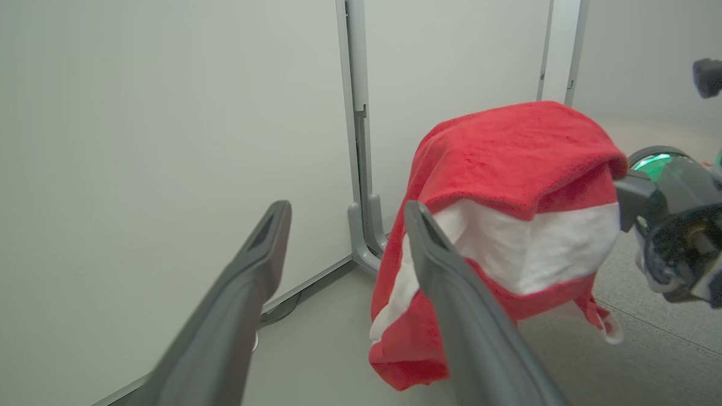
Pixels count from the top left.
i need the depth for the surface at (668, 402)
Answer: Its depth is about 29.6 centimeters.
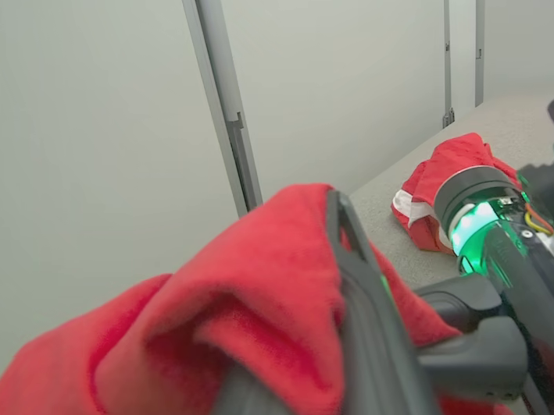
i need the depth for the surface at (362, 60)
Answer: Its depth is about 101.4 centimeters.
